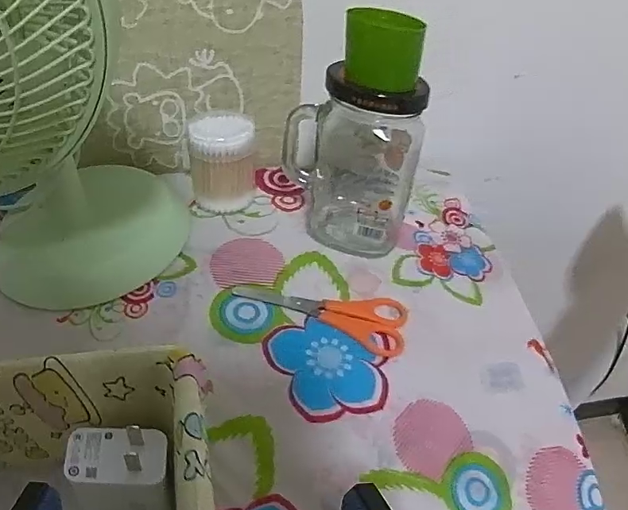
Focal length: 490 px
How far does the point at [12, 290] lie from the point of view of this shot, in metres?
0.327 metres
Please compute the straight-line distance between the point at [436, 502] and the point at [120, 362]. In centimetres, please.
19.2 centimetres
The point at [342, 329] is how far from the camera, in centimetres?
33.6 centimetres
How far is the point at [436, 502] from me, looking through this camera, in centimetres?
25.0 centimetres
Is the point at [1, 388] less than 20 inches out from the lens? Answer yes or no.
Yes
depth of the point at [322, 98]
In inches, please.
18.0 inches
